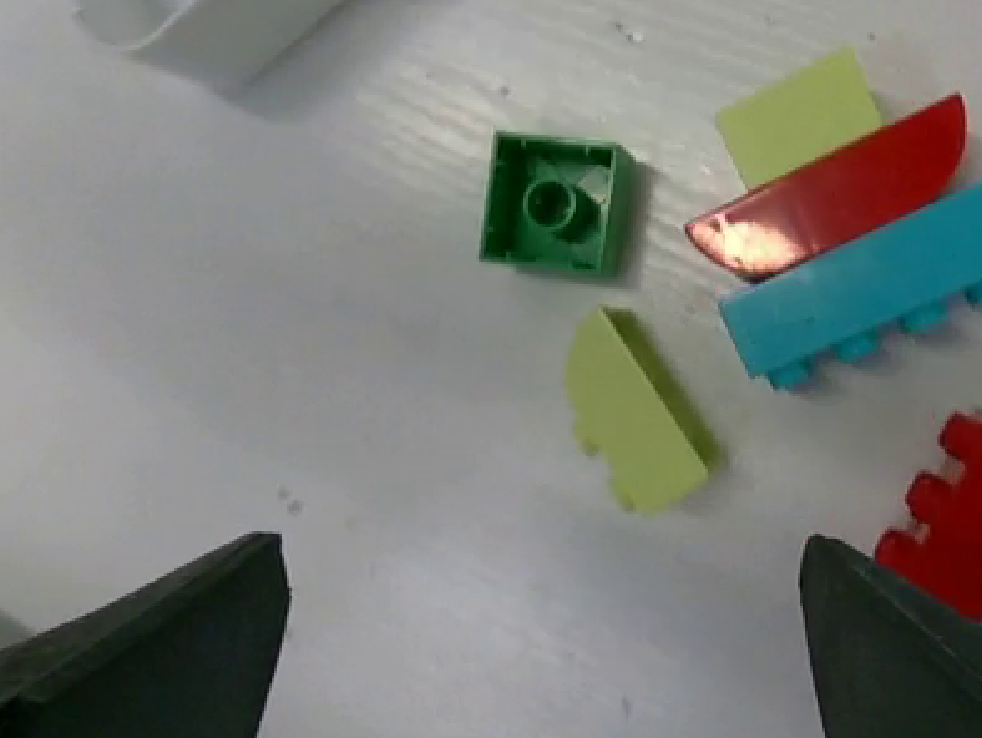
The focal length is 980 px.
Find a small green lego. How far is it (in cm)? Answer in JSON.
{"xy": [559, 205], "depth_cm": 24.8}
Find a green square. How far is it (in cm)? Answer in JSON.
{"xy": [818, 108], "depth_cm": 21.0}
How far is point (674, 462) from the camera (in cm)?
22.6
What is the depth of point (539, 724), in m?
0.275
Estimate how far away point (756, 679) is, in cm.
25.7
